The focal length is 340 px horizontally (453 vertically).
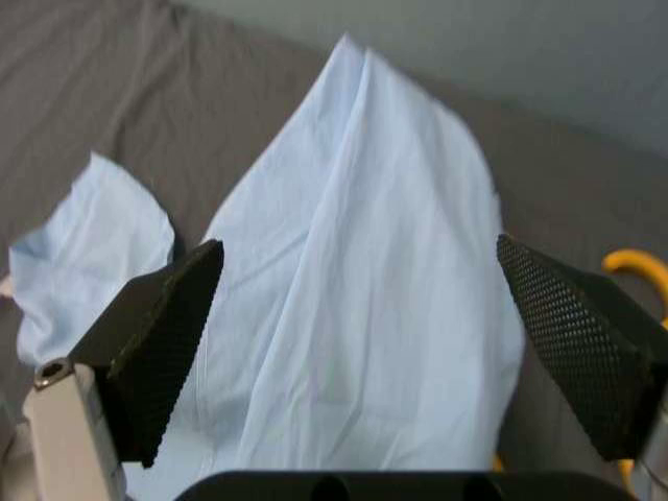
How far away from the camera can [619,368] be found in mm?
72

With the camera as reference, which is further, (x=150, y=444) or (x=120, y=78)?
(x=120, y=78)

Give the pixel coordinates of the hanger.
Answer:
[640, 266]

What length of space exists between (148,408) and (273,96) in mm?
393

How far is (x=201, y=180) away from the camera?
37.2 cm

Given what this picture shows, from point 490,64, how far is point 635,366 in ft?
1.420

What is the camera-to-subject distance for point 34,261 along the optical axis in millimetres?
335

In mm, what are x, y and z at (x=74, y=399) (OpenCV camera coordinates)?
(-49, 21, 65)

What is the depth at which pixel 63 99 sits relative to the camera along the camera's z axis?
0.452 metres

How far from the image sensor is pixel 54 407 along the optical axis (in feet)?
0.209

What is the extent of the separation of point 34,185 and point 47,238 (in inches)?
3.13

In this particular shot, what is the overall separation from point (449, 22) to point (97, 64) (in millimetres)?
487

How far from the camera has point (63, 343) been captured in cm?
30.4

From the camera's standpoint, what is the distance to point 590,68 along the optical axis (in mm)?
376

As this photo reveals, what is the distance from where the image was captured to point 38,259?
0.336 metres

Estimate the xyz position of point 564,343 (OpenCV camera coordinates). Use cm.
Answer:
(6.2, 1.8, 8.9)

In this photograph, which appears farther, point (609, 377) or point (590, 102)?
point (590, 102)

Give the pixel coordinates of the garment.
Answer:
[346,291]

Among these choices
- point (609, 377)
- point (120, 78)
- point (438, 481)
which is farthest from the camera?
point (120, 78)
